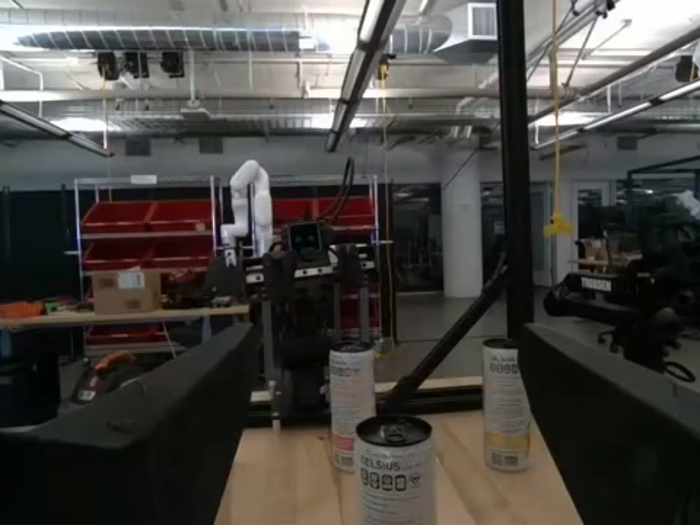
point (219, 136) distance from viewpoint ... 5.15 metres
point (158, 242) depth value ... 4.07 metres
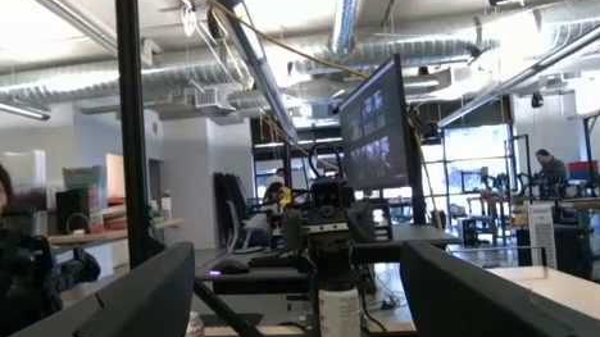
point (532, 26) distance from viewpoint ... 4.41 metres
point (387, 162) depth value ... 1.25 metres
